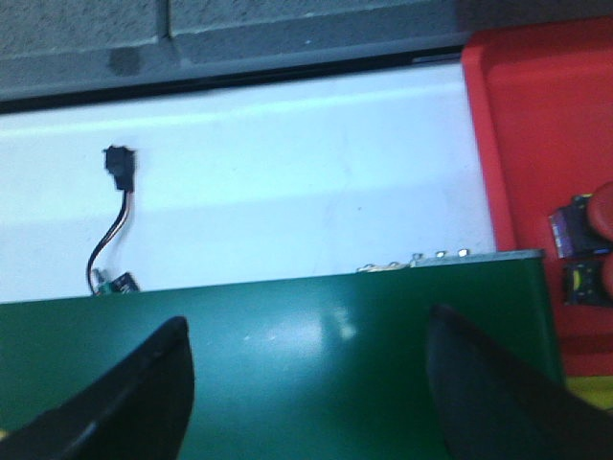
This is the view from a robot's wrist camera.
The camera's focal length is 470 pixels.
Left or right: which way must the jaws travel to line up with the red tray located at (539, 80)? Reply in plain English. -> Right, no doubt.
In the wrist-mounted camera's picture, how far above or below the tool's aim does the red tray appear? Measure in cm. Reply in plain English. -> That's 4.1 cm up, gripper frame.
What forward advance puts the fingertips level with the red tray? Measure in cm. Reply in plain English. -> 28.7 cm ahead.
